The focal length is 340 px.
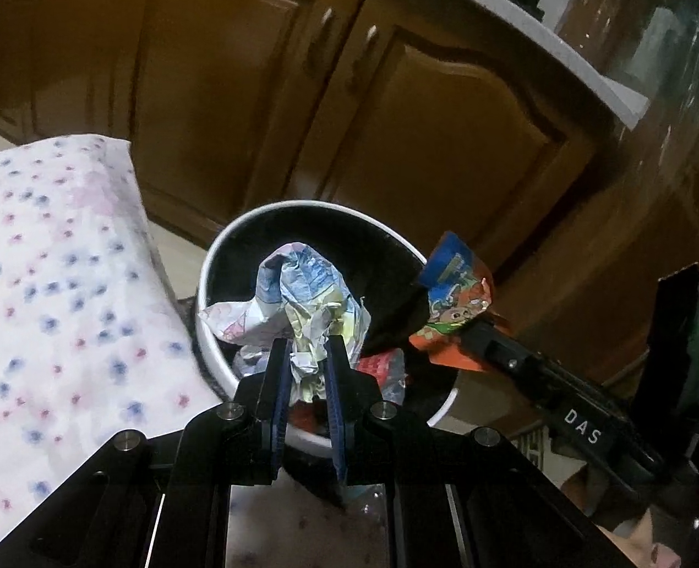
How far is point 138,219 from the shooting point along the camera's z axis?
0.24 metres

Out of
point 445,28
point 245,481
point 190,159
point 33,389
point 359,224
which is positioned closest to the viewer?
point 245,481

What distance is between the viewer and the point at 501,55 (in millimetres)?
376

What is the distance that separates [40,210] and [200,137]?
0.46m

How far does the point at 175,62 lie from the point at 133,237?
46.3cm

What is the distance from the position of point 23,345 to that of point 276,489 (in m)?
0.17

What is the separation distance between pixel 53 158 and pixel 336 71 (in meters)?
0.41

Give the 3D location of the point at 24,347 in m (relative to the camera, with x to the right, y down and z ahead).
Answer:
(-0.185, 0.042, 0.127)

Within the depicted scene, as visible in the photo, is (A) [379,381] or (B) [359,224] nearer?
(A) [379,381]

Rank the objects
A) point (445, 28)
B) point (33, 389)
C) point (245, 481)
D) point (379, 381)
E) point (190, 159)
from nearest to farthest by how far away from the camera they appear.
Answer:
point (245, 481)
point (33, 389)
point (379, 381)
point (445, 28)
point (190, 159)

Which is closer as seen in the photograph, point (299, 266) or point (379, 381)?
point (299, 266)

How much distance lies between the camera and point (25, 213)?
0.542 ft

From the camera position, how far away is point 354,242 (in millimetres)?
308

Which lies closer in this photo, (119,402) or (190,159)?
(119,402)

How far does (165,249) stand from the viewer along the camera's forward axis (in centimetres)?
74.8

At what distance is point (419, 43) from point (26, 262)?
526mm

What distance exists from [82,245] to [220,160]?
1.554ft

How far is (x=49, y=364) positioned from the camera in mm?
131

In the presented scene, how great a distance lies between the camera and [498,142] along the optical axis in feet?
1.56

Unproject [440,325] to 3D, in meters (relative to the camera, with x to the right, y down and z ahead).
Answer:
(0.052, 0.024, 0.190)

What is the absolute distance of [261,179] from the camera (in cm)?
61.2

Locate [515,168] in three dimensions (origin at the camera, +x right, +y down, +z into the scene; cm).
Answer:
(28.3, -18.5, 49.5)

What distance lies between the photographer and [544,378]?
0.13 m
